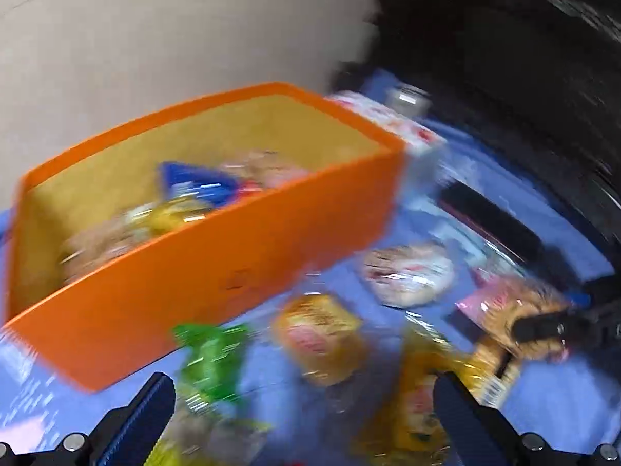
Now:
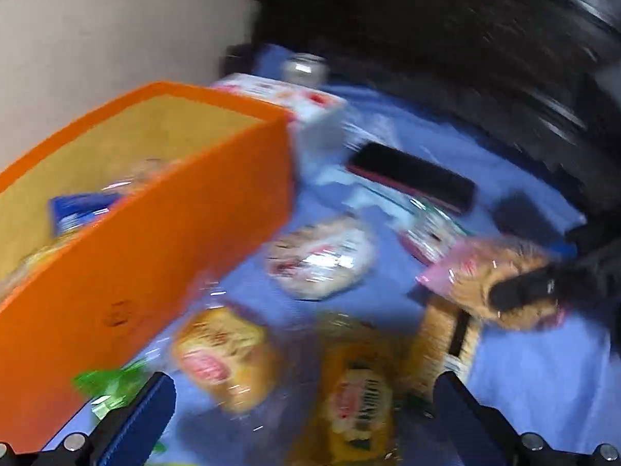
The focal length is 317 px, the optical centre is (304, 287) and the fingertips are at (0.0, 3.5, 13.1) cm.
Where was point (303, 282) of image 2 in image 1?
[393, 291]
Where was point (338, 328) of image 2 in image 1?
[421, 336]
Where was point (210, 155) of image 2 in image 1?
[340, 170]
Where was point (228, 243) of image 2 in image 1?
[331, 244]
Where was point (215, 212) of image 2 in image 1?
[327, 217]
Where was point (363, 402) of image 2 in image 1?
[432, 403]
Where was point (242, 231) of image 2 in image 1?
[344, 237]
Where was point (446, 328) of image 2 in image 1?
[494, 353]
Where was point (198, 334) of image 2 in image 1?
[303, 313]
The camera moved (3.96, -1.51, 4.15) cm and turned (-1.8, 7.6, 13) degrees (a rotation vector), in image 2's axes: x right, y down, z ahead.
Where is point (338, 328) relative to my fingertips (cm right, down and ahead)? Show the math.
Match in image 1: (421, 336)
Lens distortion: too large to triangulate
Depth by eye ≈ 20.4 cm
Right of the camera = (x − centre x) × depth ÷ focal length = (338 − 304) × 20.4 ÷ 317 = 2.2 cm
Down from the camera = (y − centre y) × depth ÷ focal length = (328 − 287) × 20.4 ÷ 317 = 2.6 cm
Offset = (right, down, depth) − fingertips = (2.2, 2.6, 20.4) − (0.0, 3.5, 13.1) = (2.2, -0.9, 7.3) cm
If I closed now, would that point be between the fingertips? no
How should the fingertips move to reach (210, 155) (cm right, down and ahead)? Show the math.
Match in image 1: (340, 170)
Lens distortion: too large to triangulate
Depth by eye ≈ 17.4 cm
Right of the camera ≈ -5.7 cm
Down from the camera ≈ -8.0 cm
Offset = (right, down, depth) − fingertips = (-5.7, -8.0, 17.4) − (0.0, 3.5, 13.1) = (-5.7, -11.5, 4.3) cm
If I closed now, would that point be between the fingertips? no
